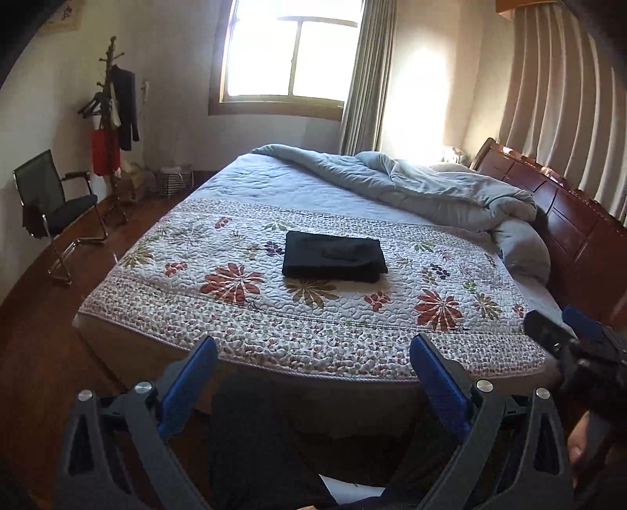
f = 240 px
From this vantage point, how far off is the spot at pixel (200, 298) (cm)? about 57 cm
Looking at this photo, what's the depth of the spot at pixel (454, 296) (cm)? about 69 cm
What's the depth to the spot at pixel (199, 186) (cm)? about 226 cm
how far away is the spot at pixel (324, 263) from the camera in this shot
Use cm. about 70 cm
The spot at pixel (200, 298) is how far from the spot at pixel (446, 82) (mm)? about 2704 mm
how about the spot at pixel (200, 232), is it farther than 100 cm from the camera no
